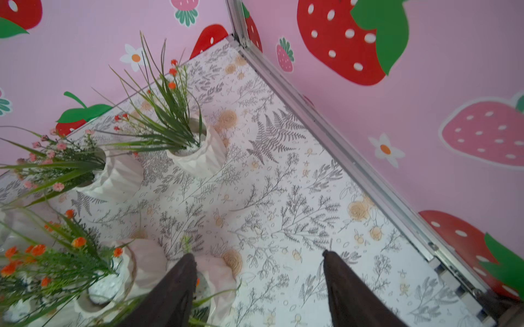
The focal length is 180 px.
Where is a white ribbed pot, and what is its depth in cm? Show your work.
Pixel: (202, 164)
Opposite edges: (183, 169), (219, 136)
Size in the image = sqrt((219 - 183)**2 + (169 - 136)**2) = 49 px
Actual size ~ 8.2 cm
Distance = focal length * actual size / size in the image = 180 * 8.2 / 49 = 30.1 cm
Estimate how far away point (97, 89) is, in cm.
47.5
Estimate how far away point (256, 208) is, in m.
0.329
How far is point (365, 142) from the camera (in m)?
0.329
